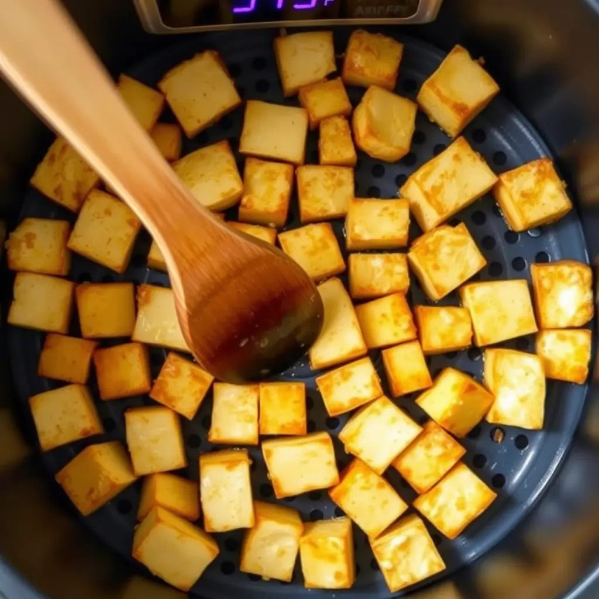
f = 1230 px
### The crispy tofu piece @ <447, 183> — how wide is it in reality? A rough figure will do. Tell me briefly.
0.02 m or so.

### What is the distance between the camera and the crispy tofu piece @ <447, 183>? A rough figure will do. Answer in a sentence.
Its depth is about 0.40 m.

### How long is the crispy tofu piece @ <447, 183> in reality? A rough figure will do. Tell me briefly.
Around 0.03 m long.

